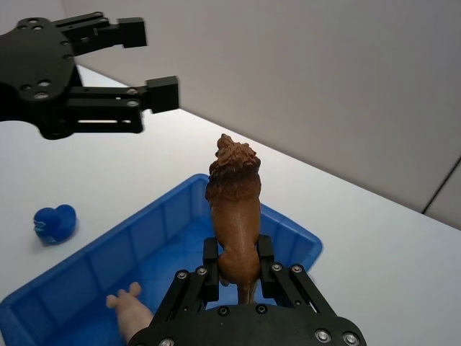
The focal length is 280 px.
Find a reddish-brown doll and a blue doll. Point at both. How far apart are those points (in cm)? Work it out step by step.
Reddish-brown doll: at (235, 194), depth ≈ 16.5 cm
Blue doll: at (55, 223), depth ≈ 33.6 cm
Offset in the image plane ≈ 21.6 cm
Depth offset = 33.6 - 16.5 = 17.1 cm
Distance = √(offset in the image plane² + depth offset²) = √(21.6² + 17.1²) = 27.5 cm
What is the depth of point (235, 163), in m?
0.16
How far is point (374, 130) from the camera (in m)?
0.43
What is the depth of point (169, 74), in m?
0.64
